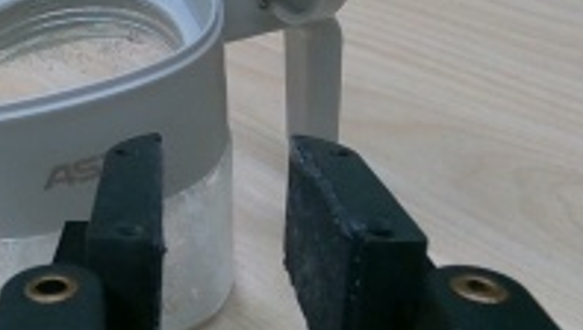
Say the depth of the spot at (484, 10). Round it.
Around 31 cm.

distance camera the spot at (36, 328)
Round it.
Roughly 6 cm.

How much is the distance from the spot at (95, 287) to the spot at (481, 19)? Round it.
I'd say 27 cm.

Between the spot at (160, 128) and the spot at (278, 225), how much farther out is the latter? Round it.
My estimate is 10 cm.

I'd like to know the distance between the spot at (278, 225) and the spot at (160, 128). Round it.
Estimated: 10 cm.

Please estimate how far the spot at (484, 10) lies from the spot at (510, 304). Round it.
Somewhere around 26 cm.

